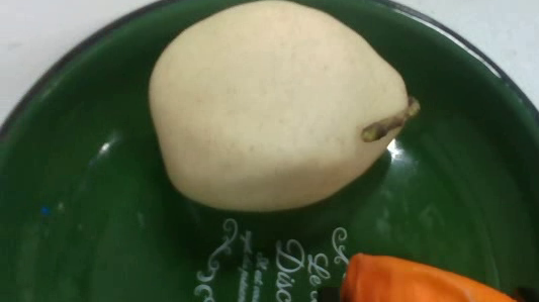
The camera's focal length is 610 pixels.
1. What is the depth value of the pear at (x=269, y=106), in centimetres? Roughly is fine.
20
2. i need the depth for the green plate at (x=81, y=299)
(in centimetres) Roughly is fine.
24
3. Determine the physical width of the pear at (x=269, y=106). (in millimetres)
83
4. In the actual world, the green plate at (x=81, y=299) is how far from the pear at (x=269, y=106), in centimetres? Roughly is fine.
11
